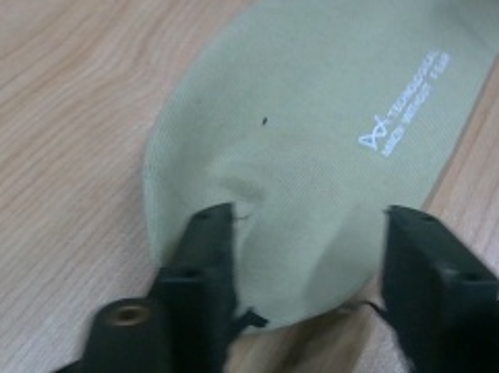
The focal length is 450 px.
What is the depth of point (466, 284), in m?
0.070
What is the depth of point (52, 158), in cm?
13.1
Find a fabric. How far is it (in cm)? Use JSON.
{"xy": [309, 125], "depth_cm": 13.3}
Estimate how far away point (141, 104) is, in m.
0.139
